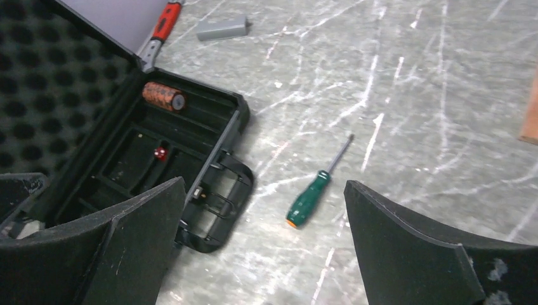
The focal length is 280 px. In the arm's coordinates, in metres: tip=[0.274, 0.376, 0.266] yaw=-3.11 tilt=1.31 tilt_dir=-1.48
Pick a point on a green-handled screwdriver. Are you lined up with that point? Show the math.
Green-handled screwdriver: pixel (305, 203)
Going straight down, the gripper lands at: (316, 240)
Error right in the image ≈ -0.010 m
Error up in the image ≈ 0.045 m
Image right, in the arm's axes = (cos(yaw), sin(yaw)) = (cos(-3.11), sin(-3.11)) = (-1.000, -0.032)
Image up, in the arm's axes = (-sin(yaw), cos(yaw)) = (0.032, -1.000)
Move = error right × image right + error up × image up = -0.010 × (-1.000, -0.032) + 0.045 × (0.032, -1.000) = (0.011, -0.045) m
New position = tip + move = (0.274, 0.376) + (0.011, -0.045) = (0.285, 0.331) m
Length of the move = √(0.011² + (-0.045)²) = 0.046 m
Lined up (within 0.02 m)? 0.046 ≥ 0.02, so no
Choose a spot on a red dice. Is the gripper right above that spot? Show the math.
Red dice: pixel (161, 152)
Going straight down, the gripper lands at: (316, 240)
Error right in the image ≈ -0.241 m
Error up in the image ≈ 0.142 m
Image right, in the arm's axes = (cos(yaw), sin(yaw)) = (cos(-3.11), sin(-3.11)) = (-1.000, -0.032)
Image up, in the arm's axes = (-sin(yaw), cos(yaw)) = (0.032, -1.000)
Move = error right × image right + error up × image up = -0.241 × (-1.000, -0.032) + 0.142 × (0.032, -1.000) = (0.246, -0.134) m
New position = tip + move = (0.274, 0.376) + (0.246, -0.134) = (0.520, 0.242) m
Length of the move = √(0.246² + (-0.134)²) = 0.280 m
Lined up (within 0.02 m)? 0.280 ≥ 0.02, so no
